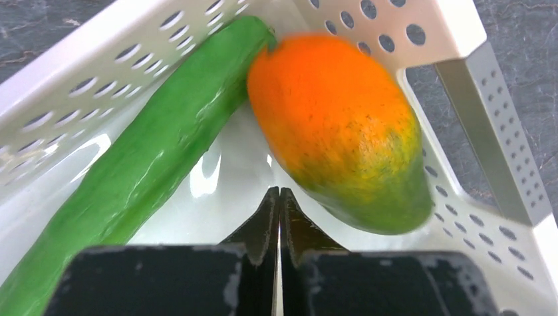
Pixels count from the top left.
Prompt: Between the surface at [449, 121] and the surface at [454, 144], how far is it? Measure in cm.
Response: A straight line from the surface at [454, 144] to the surface at [449, 121] would be 1.7 cm long.

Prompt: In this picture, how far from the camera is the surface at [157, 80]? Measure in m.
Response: The surface at [157, 80] lies at roughly 0.136 m from the camera.

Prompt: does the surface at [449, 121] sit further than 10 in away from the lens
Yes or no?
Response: no

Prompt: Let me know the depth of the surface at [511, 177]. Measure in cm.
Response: In this image, the depth of the surface at [511, 177] is roughly 10.4 cm.

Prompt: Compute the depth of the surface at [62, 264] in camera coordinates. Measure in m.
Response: The surface at [62, 264] is at a depth of 0.123 m.

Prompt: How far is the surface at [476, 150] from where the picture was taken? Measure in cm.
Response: From the viewpoint of this photo, the surface at [476, 150] is 10.9 cm away.

